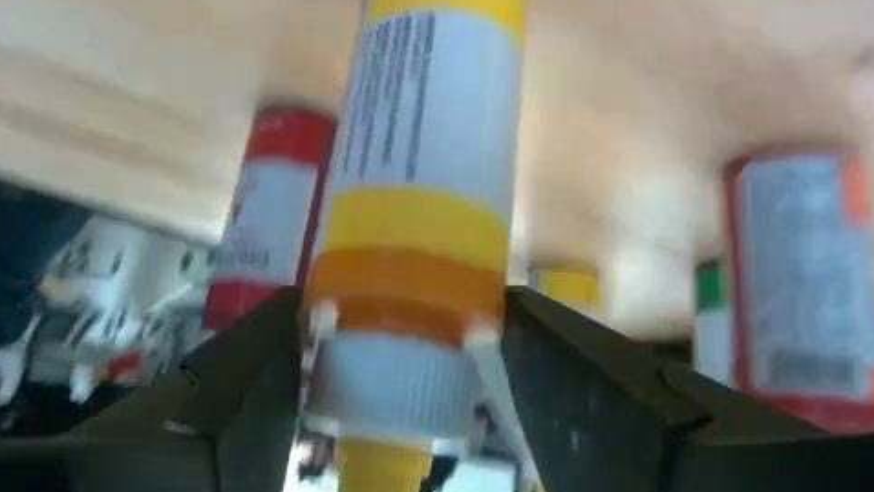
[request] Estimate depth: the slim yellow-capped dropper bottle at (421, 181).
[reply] 9.8 centimeters
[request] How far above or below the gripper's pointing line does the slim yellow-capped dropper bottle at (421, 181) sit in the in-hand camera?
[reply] 2.7 centimeters up
